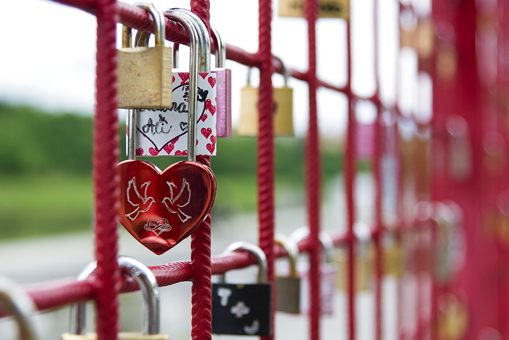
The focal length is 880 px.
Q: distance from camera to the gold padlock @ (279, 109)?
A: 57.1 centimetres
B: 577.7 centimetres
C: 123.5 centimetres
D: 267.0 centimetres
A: A: 57.1 centimetres
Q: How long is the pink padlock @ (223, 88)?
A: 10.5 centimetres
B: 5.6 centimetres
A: B: 5.6 centimetres
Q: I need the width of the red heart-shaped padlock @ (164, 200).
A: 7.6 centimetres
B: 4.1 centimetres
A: B: 4.1 centimetres
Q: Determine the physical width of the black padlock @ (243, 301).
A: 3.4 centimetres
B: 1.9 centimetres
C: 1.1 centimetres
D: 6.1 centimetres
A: A: 3.4 centimetres
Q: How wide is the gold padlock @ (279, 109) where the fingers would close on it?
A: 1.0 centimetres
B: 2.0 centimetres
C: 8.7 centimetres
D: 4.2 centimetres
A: D: 4.2 centimetres
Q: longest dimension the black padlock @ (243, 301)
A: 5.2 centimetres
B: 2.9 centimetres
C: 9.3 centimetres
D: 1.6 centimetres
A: A: 5.2 centimetres
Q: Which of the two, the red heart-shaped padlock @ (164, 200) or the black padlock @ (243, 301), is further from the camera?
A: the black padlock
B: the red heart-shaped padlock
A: A: the black padlock
